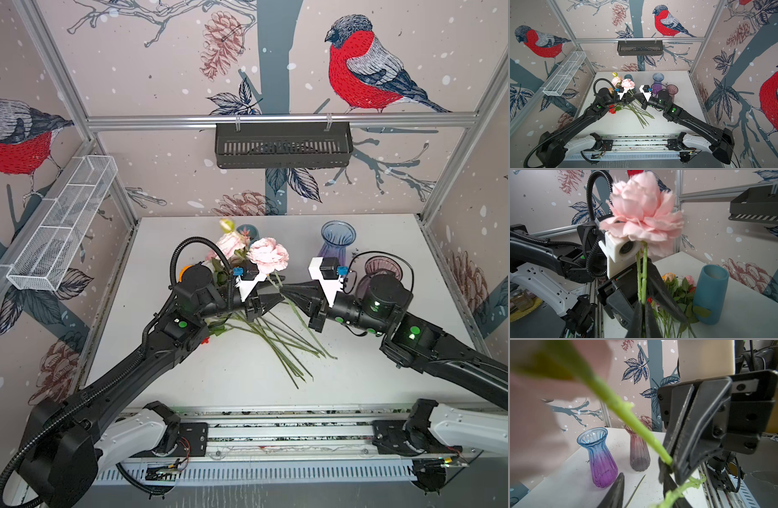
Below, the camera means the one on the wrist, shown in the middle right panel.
<question>From end to end, how long is the teal cylinder vase at (711, 294) (m)? Answer in JSON.</question>
<answer>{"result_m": 0.220}</answer>
<question>If you stretched a string from the teal cylinder vase at (711, 294) straight to the pink carnation at (643, 213), how long would it be (m)? Answer in JSON.</question>
<answer>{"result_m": 0.355}</answer>
